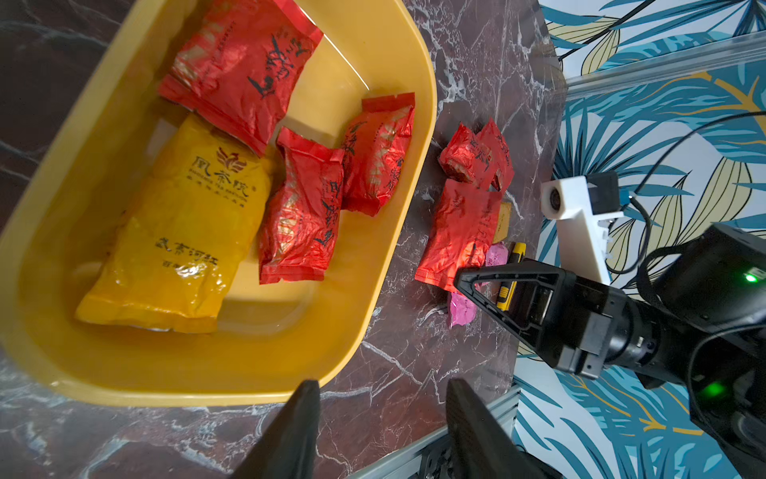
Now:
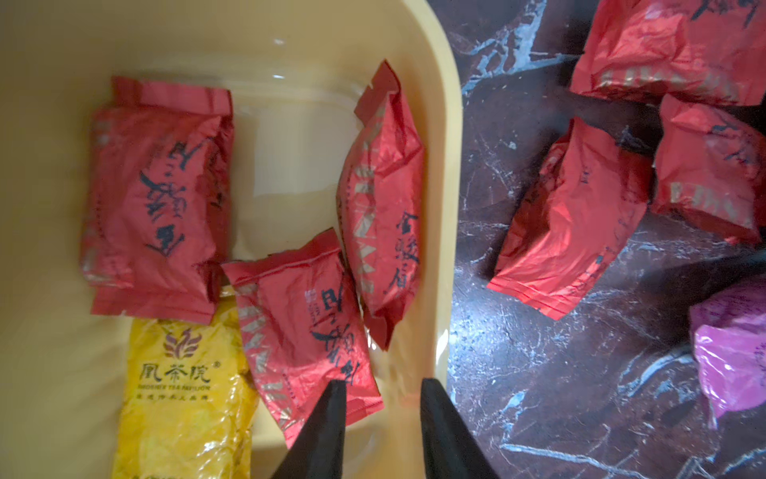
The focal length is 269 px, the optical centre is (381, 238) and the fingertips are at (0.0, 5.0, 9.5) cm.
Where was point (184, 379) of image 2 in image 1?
[227, 185]
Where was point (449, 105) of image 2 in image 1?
[430, 128]
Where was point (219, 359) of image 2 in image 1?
[255, 186]
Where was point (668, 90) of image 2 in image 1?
[464, 180]
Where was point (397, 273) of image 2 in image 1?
[389, 182]
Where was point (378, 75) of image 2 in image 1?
[405, 95]
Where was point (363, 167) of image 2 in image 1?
[389, 127]
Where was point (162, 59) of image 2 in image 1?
out of view
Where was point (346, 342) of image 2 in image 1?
[334, 217]
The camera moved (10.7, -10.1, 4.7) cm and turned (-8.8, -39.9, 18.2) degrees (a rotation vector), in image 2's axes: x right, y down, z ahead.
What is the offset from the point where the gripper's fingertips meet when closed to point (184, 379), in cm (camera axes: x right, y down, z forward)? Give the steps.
Match in image 1: (227, 185)
Lens distortion: small
With the camera's turn undone = (227, 185) rotated by (8.8, 39.9, -18.2) degrees = (411, 168)
Parallax in x = 411 - 184 = 227 px
Pixels from centre = 411 - 381 = 30 px
Depth = (focal length · move right - pixels from centre · move ahead) / parallax = (269 · 10.7 - 30 · 4.7) / 227 = (2878.3 - 141) / 227 = 2737.3 / 227 = 12.1 cm
Right of the camera ≈ -8.9 cm
Down from the camera ≈ 5.9 cm
Offset = (right, down, depth) - fingertips = (-8.9, 5.9, 12.1) - (0.0, 5.0, 9.5) = (-8.9, 0.9, 2.6) cm
Between the fingers? no
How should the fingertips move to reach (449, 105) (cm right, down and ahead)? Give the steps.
Match in image 1: (430, 128)
Lens distortion: small
With the camera's turn undone = (430, 128) rotated by (8.8, 39.9, -18.2) degrees = (638, -50)
Parallax in x = 638 - 449 = 189 px
Pixels from centre = 638 - 381 = 257 px
Depth = (focal length · move right - pixels from centre · move ahead) / parallax = (269 · 10.7 - 257 · 4.7) / 189 = (2878.3 - 1207.9) / 189 = 1670.4 / 189 = 8.8 cm
Right of the camera ≈ 2.2 cm
Down from the camera ≈ -4.1 cm
Offset = (right, down, depth) - fingertips = (2.2, -4.1, 8.8) - (0.0, 5.0, 9.5) = (2.2, -9.1, -0.7) cm
Between the fingers? no
